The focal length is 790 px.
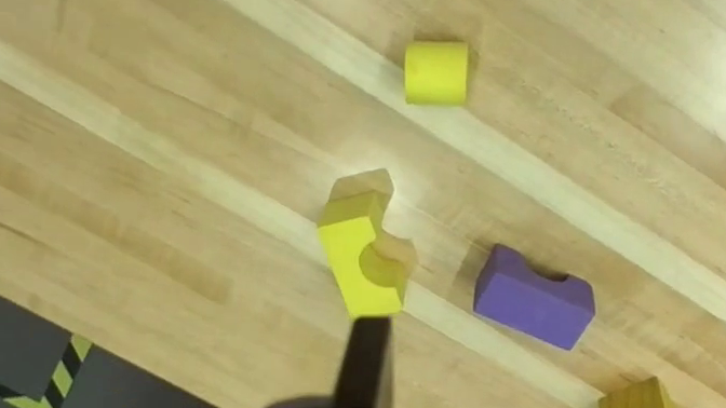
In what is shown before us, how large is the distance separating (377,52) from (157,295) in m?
0.26

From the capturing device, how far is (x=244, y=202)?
563 mm

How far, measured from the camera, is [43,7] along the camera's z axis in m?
0.53

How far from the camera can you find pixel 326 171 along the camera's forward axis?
542 millimetres

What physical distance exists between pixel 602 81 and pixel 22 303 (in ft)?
1.52

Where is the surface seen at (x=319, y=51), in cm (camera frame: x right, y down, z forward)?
(-2.6, -9.4, 50.4)

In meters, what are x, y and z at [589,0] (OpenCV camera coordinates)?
(0.134, -0.121, 0.466)

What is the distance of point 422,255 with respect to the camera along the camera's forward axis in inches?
21.99

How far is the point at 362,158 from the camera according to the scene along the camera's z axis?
1.744ft

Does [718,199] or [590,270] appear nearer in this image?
[718,199]

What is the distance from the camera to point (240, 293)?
59.9 cm

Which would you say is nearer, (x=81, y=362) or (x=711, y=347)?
(x=711, y=347)

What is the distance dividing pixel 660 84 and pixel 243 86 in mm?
263

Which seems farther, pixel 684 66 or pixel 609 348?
pixel 609 348

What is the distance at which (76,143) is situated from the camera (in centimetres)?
56.9

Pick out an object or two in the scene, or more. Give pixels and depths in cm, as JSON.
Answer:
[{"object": "short yellow cylinder", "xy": [435, 73], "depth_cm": 46.3}, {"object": "yellow notched block", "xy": [360, 254], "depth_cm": 52.9}, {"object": "curved notch", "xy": [534, 299], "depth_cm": 51.7}]

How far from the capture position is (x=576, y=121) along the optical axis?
0.50 meters

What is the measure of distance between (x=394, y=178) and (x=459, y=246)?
2.63 inches
